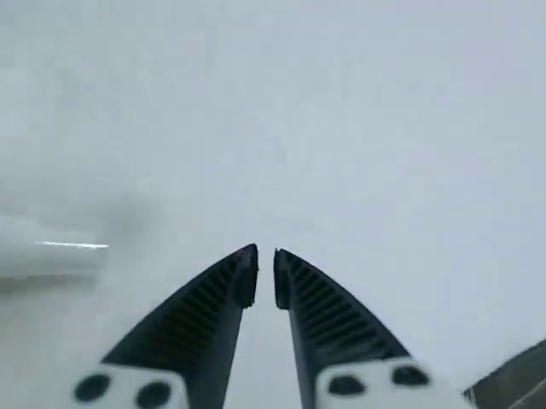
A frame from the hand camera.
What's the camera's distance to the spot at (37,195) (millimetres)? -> It's roughly 162 mm from the lens.
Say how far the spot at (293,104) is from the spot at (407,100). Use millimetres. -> Best guess: 88 mm.
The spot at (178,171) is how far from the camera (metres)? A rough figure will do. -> 0.19 m or so.
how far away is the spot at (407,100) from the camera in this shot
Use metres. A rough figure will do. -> Looks like 0.26 m.
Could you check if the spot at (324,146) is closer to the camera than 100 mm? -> No.
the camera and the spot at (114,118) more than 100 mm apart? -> Yes.
